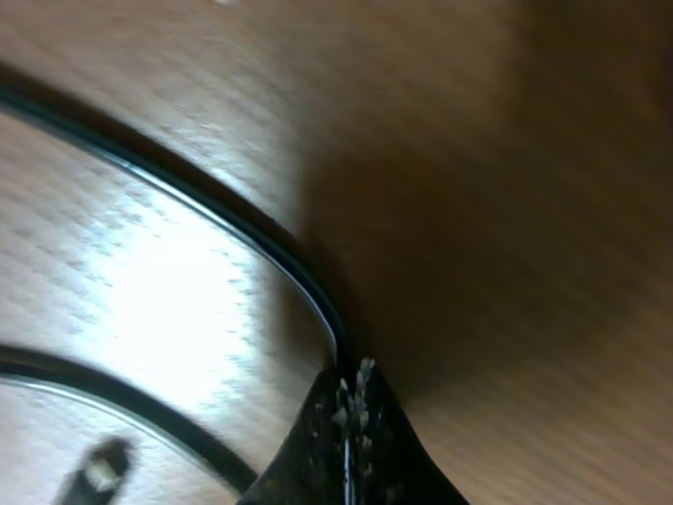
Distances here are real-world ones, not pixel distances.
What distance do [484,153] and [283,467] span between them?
0.202 ft

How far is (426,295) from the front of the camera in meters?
0.092

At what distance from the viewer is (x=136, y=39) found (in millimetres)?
77

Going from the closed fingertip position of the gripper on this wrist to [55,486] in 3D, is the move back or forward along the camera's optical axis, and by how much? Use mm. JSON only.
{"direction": "forward", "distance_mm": 19}

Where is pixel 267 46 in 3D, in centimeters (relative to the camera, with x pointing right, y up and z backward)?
(-1.2, 3.5, -7.7)

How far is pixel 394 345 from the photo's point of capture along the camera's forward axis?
3.77 inches

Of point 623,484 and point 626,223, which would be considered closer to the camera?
point 626,223

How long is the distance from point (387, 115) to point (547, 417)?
0.076 metres

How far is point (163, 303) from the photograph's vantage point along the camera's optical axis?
0.094 m

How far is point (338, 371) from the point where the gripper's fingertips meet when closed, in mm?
10

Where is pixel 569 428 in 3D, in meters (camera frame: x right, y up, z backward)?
(0.053, -0.040, -0.103)

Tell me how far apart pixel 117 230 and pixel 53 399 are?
0.047 m

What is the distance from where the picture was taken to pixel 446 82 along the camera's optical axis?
0.257 feet

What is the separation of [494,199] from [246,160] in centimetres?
4.7

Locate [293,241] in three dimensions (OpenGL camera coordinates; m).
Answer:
(-0.008, 0.002, -0.088)

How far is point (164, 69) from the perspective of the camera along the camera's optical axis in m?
0.079

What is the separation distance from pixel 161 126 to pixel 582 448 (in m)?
0.115

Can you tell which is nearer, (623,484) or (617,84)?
(617,84)

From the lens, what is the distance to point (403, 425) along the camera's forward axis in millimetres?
73

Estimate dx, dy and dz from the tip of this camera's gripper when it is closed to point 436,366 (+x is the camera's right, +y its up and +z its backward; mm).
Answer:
(21, 10, -2)

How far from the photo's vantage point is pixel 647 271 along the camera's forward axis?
0.293ft

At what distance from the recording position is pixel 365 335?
0.311ft

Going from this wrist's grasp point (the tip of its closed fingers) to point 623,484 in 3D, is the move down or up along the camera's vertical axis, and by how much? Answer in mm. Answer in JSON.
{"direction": "down", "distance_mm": 22}

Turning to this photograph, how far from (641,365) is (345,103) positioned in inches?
3.29
